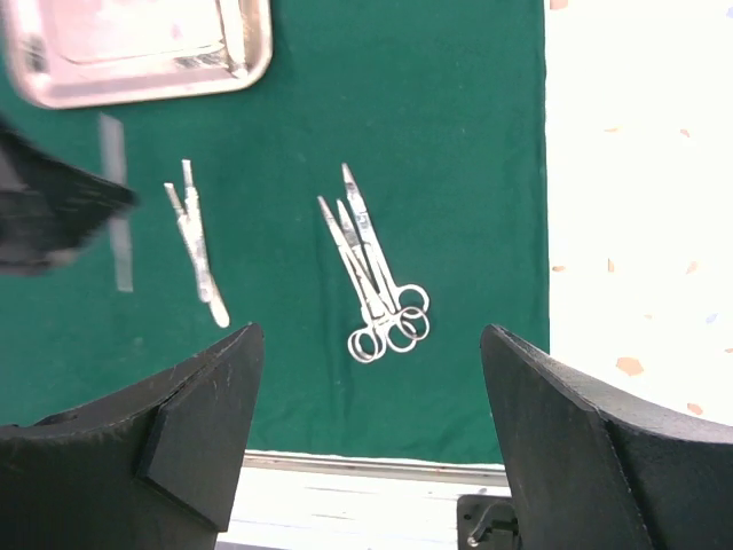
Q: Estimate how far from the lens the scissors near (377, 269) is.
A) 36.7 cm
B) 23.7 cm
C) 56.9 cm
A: A) 36.7 cm
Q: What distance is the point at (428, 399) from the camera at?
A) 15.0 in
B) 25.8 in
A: A) 15.0 in
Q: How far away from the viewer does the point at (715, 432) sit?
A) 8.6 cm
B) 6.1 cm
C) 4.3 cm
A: B) 6.1 cm
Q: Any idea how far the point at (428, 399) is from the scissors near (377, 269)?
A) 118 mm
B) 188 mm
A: A) 118 mm
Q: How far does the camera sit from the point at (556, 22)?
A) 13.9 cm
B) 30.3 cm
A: B) 30.3 cm
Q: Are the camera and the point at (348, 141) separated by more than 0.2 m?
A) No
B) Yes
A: B) Yes
